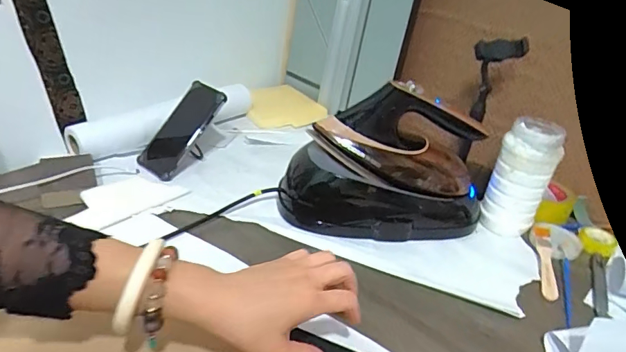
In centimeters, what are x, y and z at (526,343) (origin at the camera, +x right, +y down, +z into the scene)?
(24.1, 18.8, 50.5)

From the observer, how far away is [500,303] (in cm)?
54.6

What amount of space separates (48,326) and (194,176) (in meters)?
0.357

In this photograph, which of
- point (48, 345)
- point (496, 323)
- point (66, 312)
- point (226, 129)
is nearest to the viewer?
point (66, 312)

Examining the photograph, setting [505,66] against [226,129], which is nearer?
[505,66]

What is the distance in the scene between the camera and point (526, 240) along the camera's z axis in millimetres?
675

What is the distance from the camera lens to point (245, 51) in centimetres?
82.8

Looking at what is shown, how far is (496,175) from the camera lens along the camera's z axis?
2.157 feet

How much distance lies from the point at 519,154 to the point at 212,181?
0.466 meters

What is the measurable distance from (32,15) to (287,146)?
0.434 meters

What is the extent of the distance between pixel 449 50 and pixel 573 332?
0.550m

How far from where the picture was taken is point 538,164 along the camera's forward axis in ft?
2.006

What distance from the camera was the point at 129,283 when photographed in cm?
34.9

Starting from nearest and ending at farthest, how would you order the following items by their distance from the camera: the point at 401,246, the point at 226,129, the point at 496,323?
1. the point at 496,323
2. the point at 401,246
3. the point at 226,129

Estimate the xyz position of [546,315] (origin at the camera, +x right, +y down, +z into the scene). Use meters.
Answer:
(0.284, 0.170, 0.544)

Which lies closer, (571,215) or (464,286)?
(464,286)

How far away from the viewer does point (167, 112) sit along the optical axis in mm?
746

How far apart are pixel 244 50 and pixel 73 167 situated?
14.05 inches

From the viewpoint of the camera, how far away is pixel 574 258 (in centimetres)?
64.6

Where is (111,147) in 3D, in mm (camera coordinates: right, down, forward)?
(-332, -46, 738)

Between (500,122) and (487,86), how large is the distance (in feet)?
0.372

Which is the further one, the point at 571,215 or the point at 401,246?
the point at 571,215

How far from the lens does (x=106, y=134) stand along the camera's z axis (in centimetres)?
72.3
